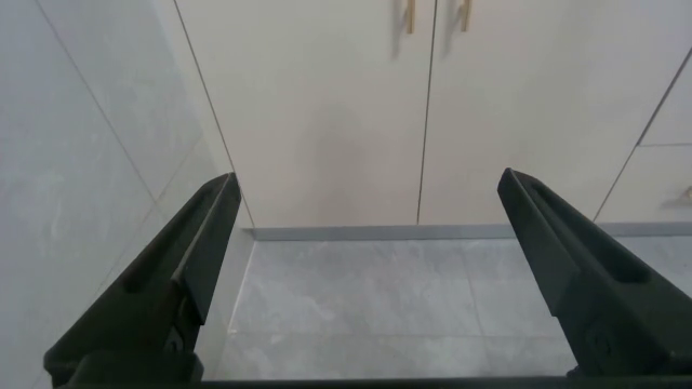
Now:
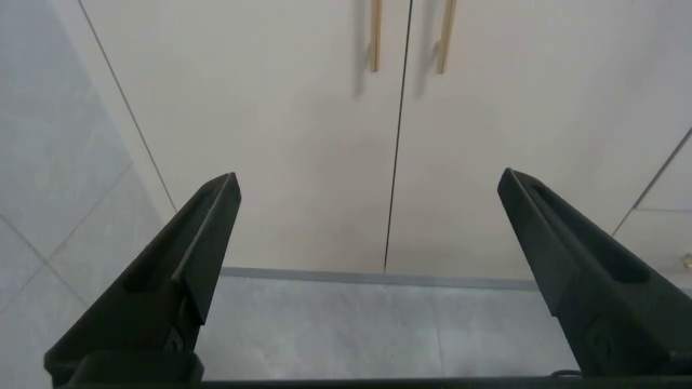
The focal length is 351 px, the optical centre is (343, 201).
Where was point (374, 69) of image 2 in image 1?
[409, 31]
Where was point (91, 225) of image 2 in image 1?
[177, 179]
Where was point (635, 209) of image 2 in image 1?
[638, 145]
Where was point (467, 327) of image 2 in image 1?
[494, 271]
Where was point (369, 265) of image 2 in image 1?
[403, 218]
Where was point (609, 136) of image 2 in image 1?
[610, 78]
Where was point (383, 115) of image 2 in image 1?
[416, 72]
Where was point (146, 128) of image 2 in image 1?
[216, 98]
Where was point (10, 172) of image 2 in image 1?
[130, 127]
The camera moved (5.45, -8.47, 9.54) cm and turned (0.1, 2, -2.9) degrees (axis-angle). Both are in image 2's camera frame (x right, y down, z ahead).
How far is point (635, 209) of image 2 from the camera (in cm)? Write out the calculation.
Same point in image 1: (638, 145)
Lens distortion: too large to triangulate
Estimated depth ≈ 54.2 cm
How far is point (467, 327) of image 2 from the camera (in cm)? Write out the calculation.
Same point in image 1: (494, 271)
Lens distortion: small
Corrected for the turn = (494, 271) rotated by (-0.1, -2, 2.9) degrees = (476, 278)
Parallax in y = 278 − 327 = -49 px
Pixels from centre = 278 − 201 = 77 px
Depth = (focal length × move down − pixels from centre × move ahead) ÷ parallax = (351 × (-8.47) − 77 × 9.54) ÷ (-49) = (-2972.97 − 734.58) ÷ (-49) = -3707.55 ÷ (-49) = 75.7 cm
